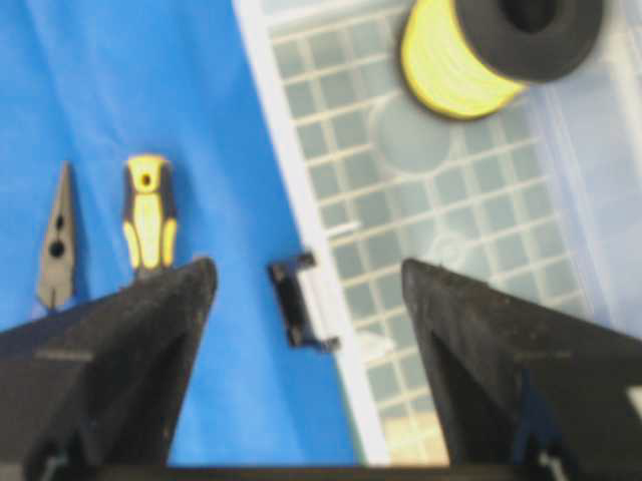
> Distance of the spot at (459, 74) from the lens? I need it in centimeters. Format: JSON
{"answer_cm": 32.4}
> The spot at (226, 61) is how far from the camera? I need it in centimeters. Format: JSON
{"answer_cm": 36.1}
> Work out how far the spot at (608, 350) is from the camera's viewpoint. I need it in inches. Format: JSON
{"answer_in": 3.6}
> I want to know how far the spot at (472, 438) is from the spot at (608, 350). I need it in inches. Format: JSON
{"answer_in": 1.4}
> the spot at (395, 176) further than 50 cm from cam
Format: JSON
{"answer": false}
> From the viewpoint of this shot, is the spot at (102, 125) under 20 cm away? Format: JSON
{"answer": false}
